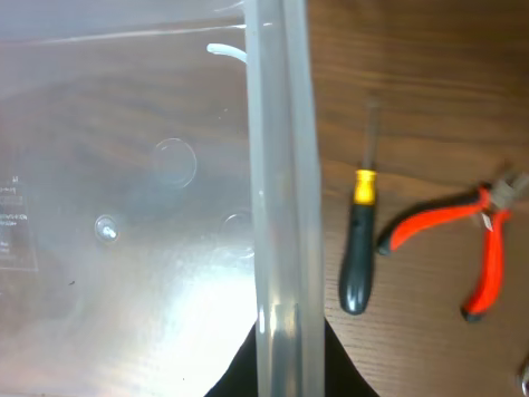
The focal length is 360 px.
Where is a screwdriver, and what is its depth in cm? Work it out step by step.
Position in the image: (358, 261)
Opposite edges: (351, 314), (378, 102)
Apparent size = √((378 - 351)² + (314 - 102)²) = 214 px
True size ≈ 14.7 cm
Distance = focal length × true size / apparent size = 360 × 14.7 / 214 = 24.7 cm
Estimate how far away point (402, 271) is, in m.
0.258
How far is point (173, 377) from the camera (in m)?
0.283
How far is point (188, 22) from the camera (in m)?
0.255
